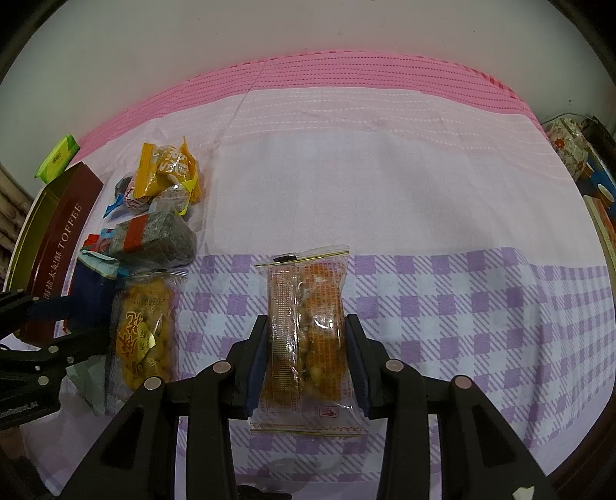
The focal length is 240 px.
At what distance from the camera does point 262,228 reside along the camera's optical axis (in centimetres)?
15.7

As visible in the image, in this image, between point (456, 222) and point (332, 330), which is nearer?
point (332, 330)

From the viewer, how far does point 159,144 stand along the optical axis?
0.229 metres

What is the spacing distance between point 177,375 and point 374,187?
0.607ft

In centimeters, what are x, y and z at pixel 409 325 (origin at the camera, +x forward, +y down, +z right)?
(12.1, 3.5, 5.9)

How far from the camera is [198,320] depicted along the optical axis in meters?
0.135

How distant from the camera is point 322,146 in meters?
0.185

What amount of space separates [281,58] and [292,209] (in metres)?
0.341

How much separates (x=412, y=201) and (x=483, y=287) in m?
0.078

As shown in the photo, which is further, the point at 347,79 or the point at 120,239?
the point at 347,79

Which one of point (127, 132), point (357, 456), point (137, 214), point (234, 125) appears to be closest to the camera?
point (357, 456)

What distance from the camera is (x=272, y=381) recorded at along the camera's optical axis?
10.3 centimetres

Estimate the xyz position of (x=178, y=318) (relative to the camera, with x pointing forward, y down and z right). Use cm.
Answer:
(13.7, 3.7, -8.3)

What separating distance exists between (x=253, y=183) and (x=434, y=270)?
0.144 meters

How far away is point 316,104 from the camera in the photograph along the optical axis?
8.55 inches

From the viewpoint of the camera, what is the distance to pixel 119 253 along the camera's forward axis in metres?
0.126

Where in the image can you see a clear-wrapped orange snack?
(304, 289)

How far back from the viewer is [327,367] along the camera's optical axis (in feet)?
0.341
